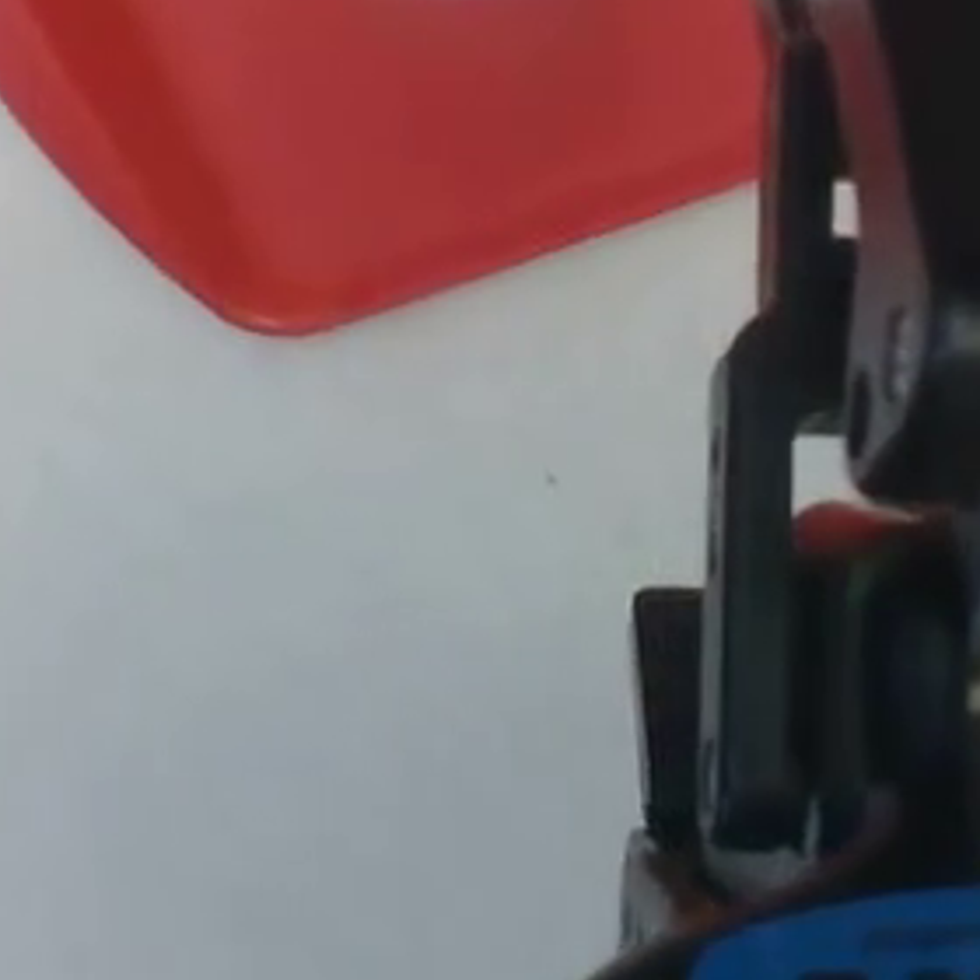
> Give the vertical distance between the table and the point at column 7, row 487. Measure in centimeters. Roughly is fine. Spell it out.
Zero centimetres.
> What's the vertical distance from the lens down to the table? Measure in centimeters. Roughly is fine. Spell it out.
Fifty-four centimetres.
